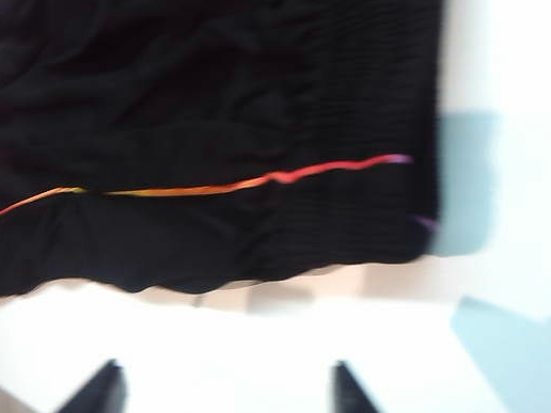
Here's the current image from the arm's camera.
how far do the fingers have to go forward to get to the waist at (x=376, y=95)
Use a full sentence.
Looking down the gripper's axis, the fingertips are behind the waist at (x=376, y=95) by 7.1 centimetres.
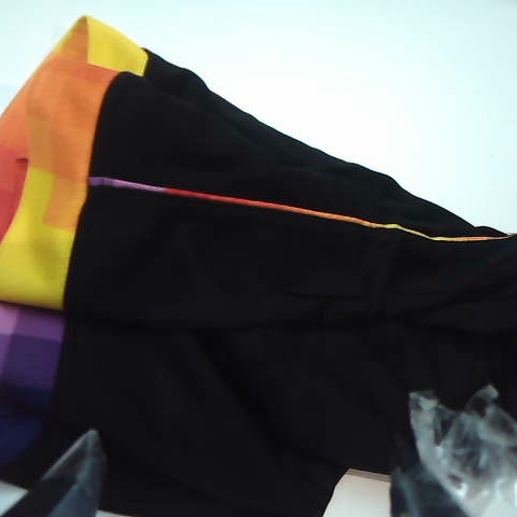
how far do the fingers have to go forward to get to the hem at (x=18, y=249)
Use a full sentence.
Looking down the gripper's axis, the fingertips are behind the hem at (x=18, y=249) by 11.3 centimetres.
